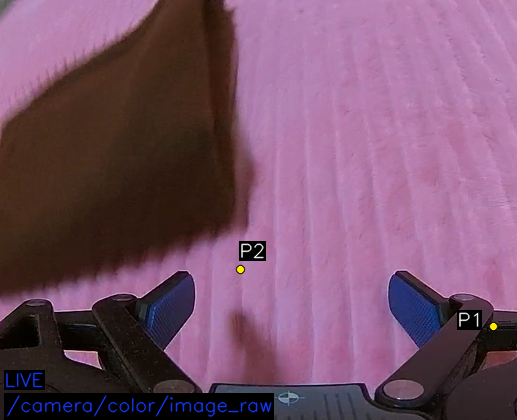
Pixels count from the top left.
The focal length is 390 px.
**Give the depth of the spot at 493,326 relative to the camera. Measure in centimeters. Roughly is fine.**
8 cm.

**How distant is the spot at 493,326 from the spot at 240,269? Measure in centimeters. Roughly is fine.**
14 cm.

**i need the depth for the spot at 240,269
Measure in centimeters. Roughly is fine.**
20 cm.

